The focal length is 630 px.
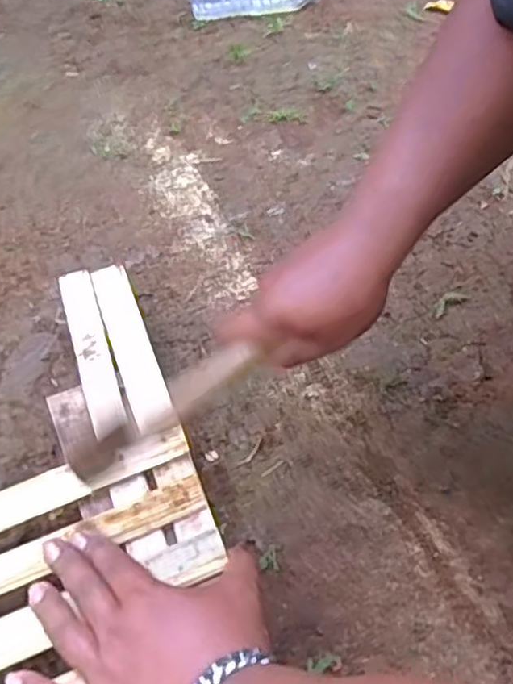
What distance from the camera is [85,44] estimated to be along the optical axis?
1.00 metres

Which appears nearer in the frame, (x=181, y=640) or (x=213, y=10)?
(x=181, y=640)

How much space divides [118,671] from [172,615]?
39mm

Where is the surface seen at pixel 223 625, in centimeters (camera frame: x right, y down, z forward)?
(-1.8, 16.3, 39.7)

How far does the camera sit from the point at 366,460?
0.56 meters

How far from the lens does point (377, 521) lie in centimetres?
53.7

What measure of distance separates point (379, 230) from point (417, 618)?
0.29 m

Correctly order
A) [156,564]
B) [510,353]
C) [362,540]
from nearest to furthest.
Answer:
1. [156,564]
2. [362,540]
3. [510,353]

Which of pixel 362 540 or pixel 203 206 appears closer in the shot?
pixel 362 540

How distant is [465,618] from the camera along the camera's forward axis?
0.49m

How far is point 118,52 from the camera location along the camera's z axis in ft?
3.23

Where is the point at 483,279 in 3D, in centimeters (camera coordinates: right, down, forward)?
(25.3, -7.1, 68.6)

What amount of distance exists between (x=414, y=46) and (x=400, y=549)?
830 mm

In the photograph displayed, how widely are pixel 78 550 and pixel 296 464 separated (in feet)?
0.62

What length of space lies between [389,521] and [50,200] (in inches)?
21.21

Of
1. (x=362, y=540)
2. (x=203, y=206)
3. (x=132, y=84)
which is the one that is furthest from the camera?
(x=132, y=84)

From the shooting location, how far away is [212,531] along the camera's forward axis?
0.48 meters

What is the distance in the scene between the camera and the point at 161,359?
632mm

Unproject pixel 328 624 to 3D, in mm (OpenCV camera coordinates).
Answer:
(55, 205, 496)

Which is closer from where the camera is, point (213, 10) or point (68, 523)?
point (68, 523)

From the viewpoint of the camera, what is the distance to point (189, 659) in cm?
38.3

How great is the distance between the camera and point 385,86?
91.8cm

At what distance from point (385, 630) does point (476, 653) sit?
0.217 ft
